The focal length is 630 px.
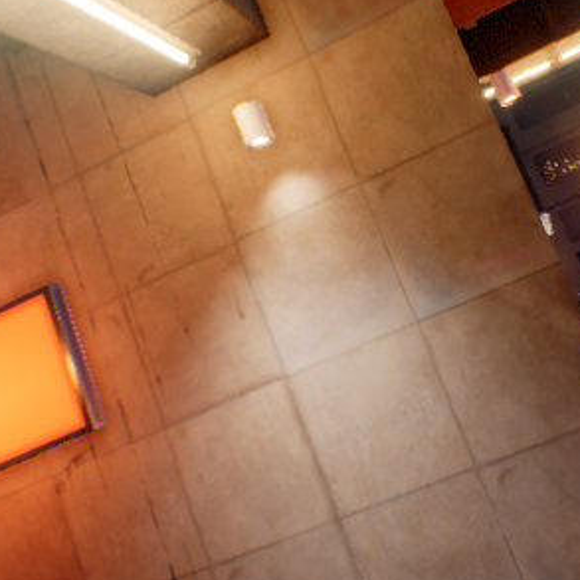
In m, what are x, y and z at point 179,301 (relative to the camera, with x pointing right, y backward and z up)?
(-1.12, -7.27, -0.09)

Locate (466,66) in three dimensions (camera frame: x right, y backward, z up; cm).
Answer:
(174, -590, 223)

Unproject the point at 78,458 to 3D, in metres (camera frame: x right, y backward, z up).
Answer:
(-2.22, -7.83, -1.79)

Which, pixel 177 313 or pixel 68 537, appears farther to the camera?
pixel 68 537

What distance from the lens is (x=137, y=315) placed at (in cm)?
749

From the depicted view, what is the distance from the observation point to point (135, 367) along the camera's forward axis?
7514 millimetres

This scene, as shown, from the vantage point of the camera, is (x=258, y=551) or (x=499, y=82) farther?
(x=499, y=82)

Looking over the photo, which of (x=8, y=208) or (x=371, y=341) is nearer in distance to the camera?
(x=371, y=341)

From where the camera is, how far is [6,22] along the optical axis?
212 inches

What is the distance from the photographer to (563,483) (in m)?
5.68

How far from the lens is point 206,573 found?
284 inches

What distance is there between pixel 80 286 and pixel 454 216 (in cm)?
431

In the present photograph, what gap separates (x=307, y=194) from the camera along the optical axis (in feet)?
21.7

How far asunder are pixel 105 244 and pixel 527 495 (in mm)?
5208

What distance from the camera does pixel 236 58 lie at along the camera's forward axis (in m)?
6.92

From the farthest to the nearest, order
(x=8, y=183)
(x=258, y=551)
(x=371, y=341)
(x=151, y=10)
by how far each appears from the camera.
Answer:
(x=8, y=183) > (x=258, y=551) > (x=371, y=341) > (x=151, y=10)

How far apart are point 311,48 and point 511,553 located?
539 cm

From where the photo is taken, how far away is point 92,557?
25.5ft

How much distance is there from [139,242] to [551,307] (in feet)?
14.7

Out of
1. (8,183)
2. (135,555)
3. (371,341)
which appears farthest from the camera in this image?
(8,183)

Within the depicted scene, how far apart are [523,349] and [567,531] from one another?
66.8 inches

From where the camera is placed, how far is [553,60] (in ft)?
48.1

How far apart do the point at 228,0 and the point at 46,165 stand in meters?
3.20
